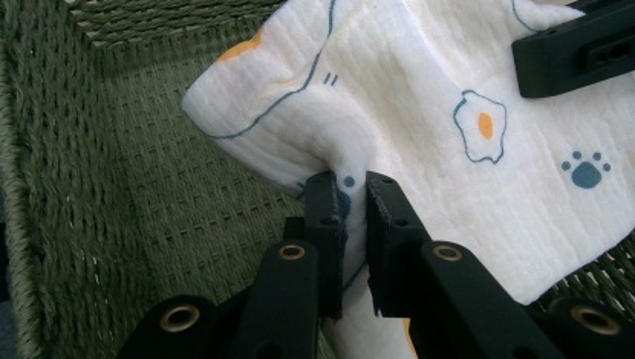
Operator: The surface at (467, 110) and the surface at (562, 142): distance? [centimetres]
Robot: about 4.1cm
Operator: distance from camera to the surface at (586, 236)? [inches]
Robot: about 4.3in
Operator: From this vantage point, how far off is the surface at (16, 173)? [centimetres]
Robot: about 13.4cm
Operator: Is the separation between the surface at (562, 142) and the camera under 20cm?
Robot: yes
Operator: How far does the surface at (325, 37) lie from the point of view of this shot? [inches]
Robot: about 3.8in
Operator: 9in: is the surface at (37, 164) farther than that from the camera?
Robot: no
